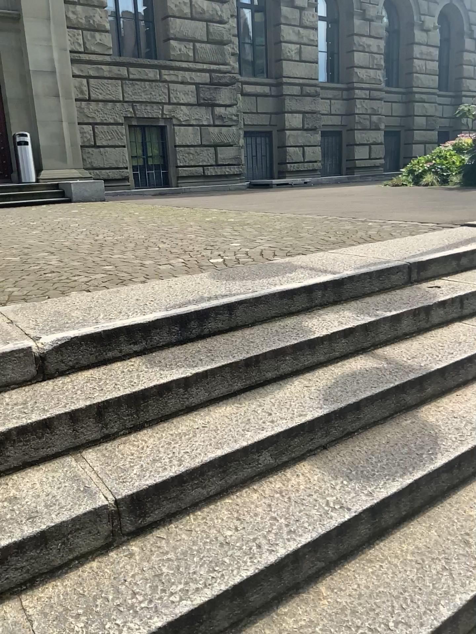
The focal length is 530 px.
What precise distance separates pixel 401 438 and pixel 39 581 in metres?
1.33

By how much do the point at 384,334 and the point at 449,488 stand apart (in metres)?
0.89

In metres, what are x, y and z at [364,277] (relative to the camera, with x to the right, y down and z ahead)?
(0.72, -0.18, 2.96)

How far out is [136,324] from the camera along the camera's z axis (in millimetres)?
2162

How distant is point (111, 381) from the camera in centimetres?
194

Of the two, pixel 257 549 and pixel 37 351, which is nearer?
pixel 257 549

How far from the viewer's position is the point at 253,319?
247 centimetres

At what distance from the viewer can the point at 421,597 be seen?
1.49 meters

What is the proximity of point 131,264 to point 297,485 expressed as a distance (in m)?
2.09

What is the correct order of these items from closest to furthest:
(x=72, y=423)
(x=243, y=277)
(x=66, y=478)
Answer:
(x=66, y=478), (x=72, y=423), (x=243, y=277)

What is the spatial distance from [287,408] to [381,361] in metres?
0.60

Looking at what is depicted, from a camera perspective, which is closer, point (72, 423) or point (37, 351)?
point (72, 423)

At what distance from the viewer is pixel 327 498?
5.62ft

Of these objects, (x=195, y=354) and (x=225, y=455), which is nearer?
(x=225, y=455)

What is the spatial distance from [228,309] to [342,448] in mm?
811

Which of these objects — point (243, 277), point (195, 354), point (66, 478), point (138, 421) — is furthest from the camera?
point (243, 277)

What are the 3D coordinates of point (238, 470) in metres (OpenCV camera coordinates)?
(0.00, 0.52, 1.72)

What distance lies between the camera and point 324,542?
153 cm

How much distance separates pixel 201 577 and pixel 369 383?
1.11 m

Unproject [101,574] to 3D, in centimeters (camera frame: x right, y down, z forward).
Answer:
(-36, 71, 142)

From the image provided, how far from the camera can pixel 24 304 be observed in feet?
8.38

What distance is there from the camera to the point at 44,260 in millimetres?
3596

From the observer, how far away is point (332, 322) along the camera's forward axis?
251 centimetres
